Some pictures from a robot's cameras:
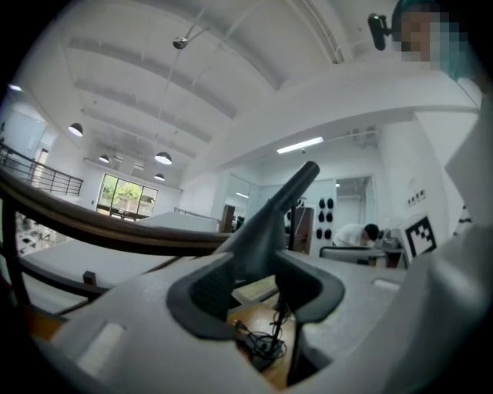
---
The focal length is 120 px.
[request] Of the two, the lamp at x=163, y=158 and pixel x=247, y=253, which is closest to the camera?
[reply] pixel x=247, y=253
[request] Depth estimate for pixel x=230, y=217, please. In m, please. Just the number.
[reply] 2.1
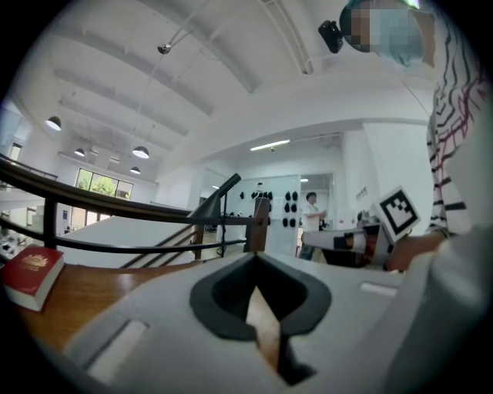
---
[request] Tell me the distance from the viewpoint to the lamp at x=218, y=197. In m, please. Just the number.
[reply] 0.6
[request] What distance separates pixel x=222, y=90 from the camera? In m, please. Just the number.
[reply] 2.3
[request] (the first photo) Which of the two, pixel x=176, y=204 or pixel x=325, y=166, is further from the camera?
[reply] pixel x=176, y=204
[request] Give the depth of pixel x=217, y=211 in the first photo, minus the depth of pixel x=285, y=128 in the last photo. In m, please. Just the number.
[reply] 1.7
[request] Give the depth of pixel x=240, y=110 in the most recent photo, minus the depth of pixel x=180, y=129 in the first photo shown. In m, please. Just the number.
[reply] -1.2
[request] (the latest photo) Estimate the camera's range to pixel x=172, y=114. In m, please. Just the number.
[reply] 2.9
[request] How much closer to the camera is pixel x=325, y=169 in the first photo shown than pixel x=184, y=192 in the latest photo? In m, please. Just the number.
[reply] 0.5
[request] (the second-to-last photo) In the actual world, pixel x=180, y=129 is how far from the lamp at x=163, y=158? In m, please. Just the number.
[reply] 1.3
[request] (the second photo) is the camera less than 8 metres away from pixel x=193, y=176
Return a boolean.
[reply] true
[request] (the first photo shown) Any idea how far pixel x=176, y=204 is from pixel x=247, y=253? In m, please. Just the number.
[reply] 7.5
